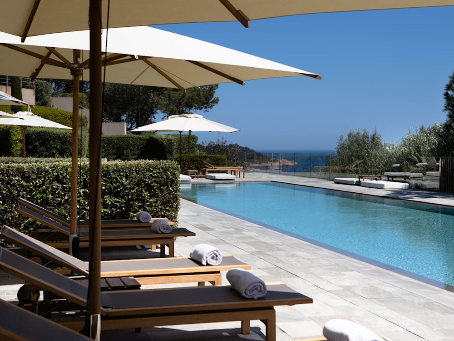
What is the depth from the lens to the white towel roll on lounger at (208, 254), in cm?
474.6
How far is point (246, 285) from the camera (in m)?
3.480
